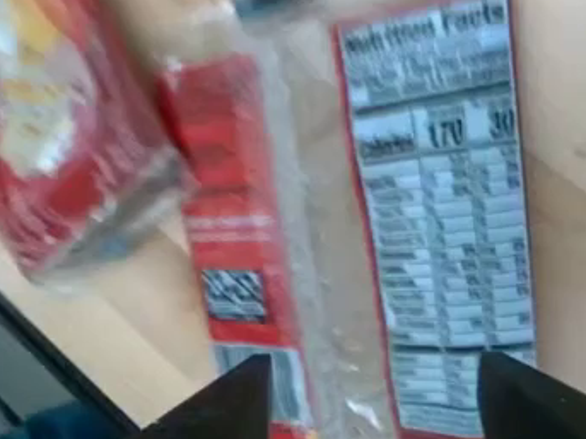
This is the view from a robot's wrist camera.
sideways offset the popcorn bag located at <0, 38> vs gripper
Report lengths in cm.
Answer:
11.5 left
Along the line the hand is pointing, how far ahead of the fingertips does the popcorn bag located at <0, 38> lie in cm? Number only.
Answer:
10.1
